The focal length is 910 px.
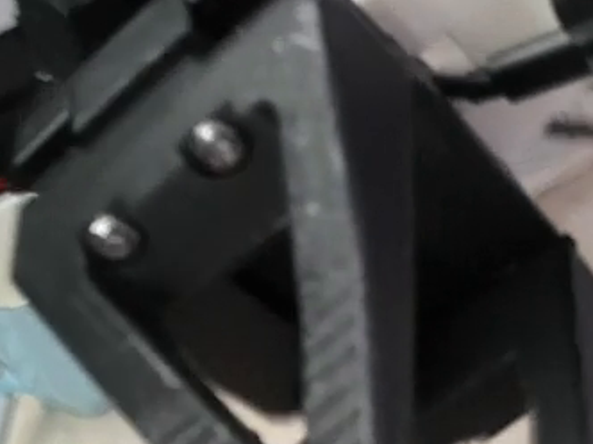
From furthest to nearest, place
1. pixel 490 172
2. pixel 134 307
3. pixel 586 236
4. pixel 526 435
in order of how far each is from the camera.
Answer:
pixel 586 236, pixel 526 435, pixel 490 172, pixel 134 307

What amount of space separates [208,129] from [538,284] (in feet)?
0.24

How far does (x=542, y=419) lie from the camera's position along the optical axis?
0.482 ft

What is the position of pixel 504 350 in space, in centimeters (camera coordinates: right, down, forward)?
(3.7, 2.3, 16.1)

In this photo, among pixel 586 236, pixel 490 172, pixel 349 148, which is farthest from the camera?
pixel 586 236

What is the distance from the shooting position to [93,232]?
0.13m

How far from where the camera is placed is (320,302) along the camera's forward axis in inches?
4.11

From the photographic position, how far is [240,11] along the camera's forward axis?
5.47 inches

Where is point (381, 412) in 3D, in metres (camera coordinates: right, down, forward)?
(0.009, 0.020, 0.096)

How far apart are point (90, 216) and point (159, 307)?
0.056 feet

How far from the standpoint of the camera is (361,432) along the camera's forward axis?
0.10 metres

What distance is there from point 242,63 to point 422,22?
42 mm

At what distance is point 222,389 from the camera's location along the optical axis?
16.4 centimetres

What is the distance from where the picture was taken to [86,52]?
0.817ft

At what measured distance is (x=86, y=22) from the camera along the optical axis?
0.809 ft

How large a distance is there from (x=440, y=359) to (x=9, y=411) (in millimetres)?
410

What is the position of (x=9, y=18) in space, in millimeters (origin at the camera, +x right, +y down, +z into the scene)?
(-183, -128, 559)

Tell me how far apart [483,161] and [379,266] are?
51 millimetres

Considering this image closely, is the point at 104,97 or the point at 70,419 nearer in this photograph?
the point at 104,97

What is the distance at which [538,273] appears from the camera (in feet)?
0.54

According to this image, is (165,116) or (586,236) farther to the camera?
(586,236)

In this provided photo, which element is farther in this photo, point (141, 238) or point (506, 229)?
point (506, 229)

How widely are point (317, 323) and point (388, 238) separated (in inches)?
0.53
